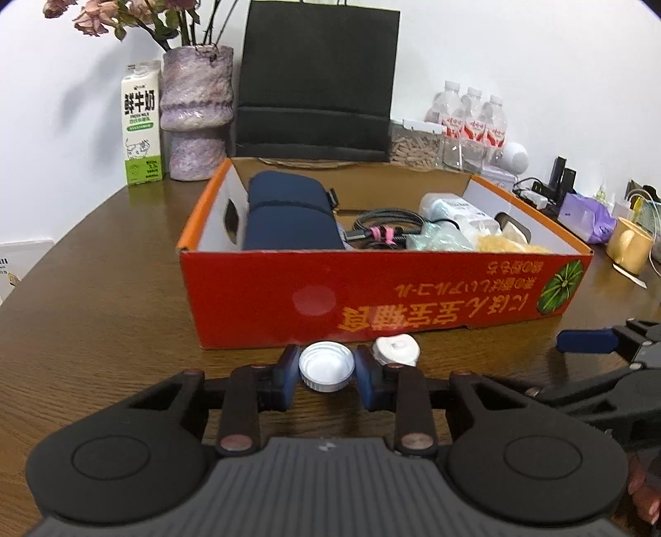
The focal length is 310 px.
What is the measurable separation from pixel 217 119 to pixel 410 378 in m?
0.496

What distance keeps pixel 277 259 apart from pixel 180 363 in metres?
0.092

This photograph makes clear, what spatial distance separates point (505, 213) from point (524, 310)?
0.158 metres

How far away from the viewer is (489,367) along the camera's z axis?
18.4cm

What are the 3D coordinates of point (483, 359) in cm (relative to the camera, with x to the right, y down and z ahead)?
(10.8, 5.8, 19.1)

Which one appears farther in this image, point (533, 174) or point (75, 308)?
point (533, 174)

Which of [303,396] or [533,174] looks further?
[533,174]

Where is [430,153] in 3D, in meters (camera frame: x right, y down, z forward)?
(0.188, -0.226, 0.515)

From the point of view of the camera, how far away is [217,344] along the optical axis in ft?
0.580

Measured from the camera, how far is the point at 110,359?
0.161 metres

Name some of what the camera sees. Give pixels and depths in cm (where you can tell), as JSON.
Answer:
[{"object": "white bottle cap", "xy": [326, 367], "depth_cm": 13.3}, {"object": "coiled cable", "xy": [383, 227]}, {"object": "yellow mug", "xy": [630, 244]}, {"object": "black bag", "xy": [315, 78], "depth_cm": 42.4}, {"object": "purple vase", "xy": [196, 111], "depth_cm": 41.0}, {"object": "purple packet", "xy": [586, 215], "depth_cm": 43.5}]

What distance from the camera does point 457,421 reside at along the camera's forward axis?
0.079 m

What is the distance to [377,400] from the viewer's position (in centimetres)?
9.8

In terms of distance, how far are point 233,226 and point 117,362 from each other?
0.143 m

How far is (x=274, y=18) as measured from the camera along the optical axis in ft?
1.181

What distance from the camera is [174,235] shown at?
0.310 metres

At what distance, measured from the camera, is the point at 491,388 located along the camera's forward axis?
81mm

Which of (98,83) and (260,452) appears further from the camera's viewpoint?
(98,83)
